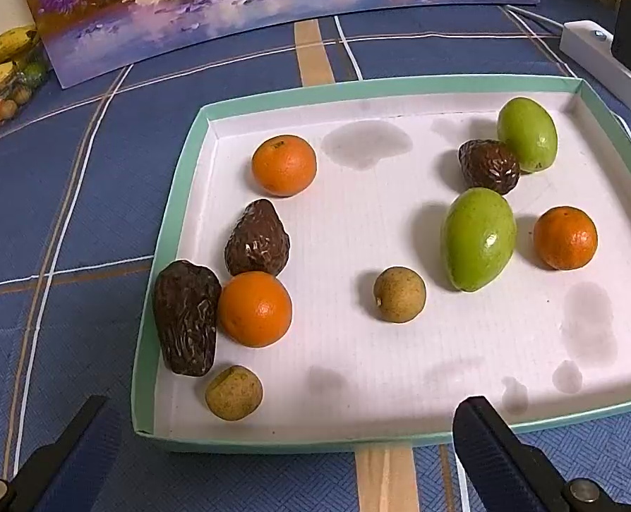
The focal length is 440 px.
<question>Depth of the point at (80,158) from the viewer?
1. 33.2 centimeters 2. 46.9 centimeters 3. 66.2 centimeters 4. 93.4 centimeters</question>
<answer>1</answer>
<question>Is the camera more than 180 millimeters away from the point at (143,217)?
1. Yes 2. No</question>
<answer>1</answer>
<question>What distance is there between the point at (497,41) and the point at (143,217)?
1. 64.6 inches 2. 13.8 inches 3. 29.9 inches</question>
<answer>2</answer>
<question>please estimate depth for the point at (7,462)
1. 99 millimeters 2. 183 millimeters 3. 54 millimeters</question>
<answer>2</answer>
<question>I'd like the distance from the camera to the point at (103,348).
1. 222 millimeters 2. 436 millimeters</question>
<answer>1</answer>
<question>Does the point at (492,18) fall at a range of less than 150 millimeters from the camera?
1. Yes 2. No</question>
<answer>2</answer>
